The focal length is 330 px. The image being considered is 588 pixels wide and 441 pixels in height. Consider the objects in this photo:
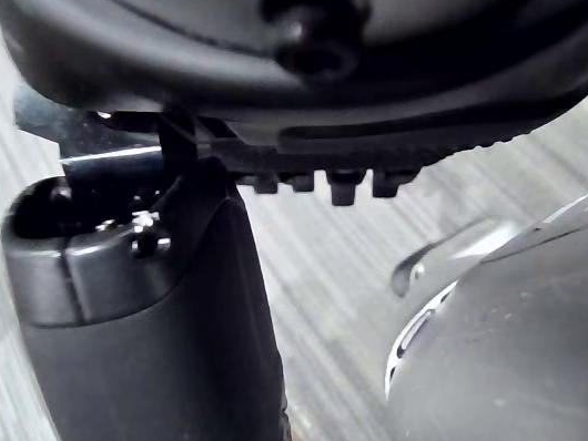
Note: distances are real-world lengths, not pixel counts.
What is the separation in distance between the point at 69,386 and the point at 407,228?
59.7 centimetres

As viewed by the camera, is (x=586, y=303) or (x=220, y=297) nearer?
(x=220, y=297)

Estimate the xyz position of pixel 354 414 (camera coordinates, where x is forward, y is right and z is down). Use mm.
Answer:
(678, 121, 390)

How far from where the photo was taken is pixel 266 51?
0.160 ft

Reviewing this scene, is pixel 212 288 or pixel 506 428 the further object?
pixel 506 428

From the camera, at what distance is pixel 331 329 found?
0.675 m

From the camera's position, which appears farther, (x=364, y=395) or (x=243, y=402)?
(x=364, y=395)

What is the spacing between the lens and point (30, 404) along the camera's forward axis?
111.4cm

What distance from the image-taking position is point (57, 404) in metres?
0.053

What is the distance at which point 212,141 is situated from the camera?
0.220 ft

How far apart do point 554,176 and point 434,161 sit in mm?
571

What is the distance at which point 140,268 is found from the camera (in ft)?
0.165

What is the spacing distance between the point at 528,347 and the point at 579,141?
488mm

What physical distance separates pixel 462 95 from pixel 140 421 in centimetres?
7.4

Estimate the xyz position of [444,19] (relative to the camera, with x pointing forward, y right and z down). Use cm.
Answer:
(4.7, 2.1, -2.8)

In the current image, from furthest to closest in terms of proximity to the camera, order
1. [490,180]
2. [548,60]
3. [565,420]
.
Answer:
[490,180] → [565,420] → [548,60]

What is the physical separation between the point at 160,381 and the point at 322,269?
0.621 m

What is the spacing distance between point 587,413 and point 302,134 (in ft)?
0.528

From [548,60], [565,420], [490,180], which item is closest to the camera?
[548,60]

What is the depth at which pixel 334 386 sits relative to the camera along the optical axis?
0.687 meters

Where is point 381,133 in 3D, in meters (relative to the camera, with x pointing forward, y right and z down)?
(0.064, 0.016, -0.016)

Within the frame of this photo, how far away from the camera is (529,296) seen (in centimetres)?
18.9

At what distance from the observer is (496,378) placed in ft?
0.548
